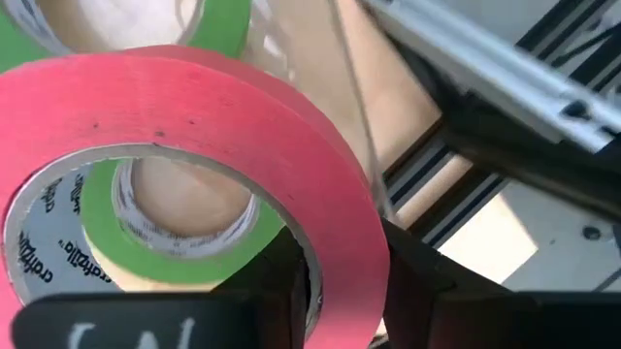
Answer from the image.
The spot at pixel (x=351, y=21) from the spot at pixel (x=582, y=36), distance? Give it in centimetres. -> I'd say 17.0 centimetres.
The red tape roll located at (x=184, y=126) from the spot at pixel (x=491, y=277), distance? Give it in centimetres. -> I'd say 29.6 centimetres.
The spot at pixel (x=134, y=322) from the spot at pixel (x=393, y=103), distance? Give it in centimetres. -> I'd say 21.2 centimetres.
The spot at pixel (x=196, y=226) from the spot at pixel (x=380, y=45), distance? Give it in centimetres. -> I'd say 16.9 centimetres.
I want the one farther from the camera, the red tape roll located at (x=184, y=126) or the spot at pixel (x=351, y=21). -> It's the spot at pixel (x=351, y=21).
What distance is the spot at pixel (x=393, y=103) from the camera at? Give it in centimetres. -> It's roughly 22.0 centimetres from the lens.
